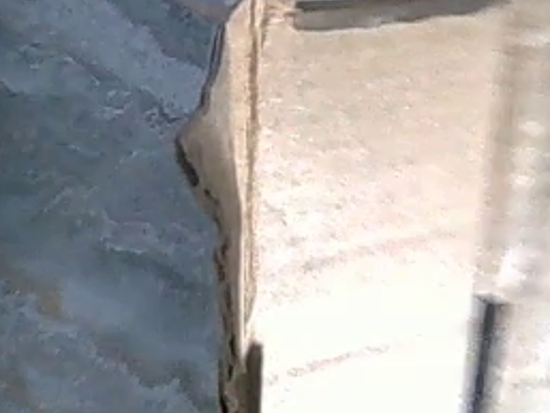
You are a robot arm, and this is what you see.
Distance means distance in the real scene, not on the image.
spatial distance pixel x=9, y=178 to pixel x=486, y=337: 101 mm
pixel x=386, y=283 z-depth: 164 mm
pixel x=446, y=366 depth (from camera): 166 mm
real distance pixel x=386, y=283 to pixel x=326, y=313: 13 mm
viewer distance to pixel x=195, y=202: 173 mm
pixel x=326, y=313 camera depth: 161 mm
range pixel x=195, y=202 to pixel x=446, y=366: 59 mm
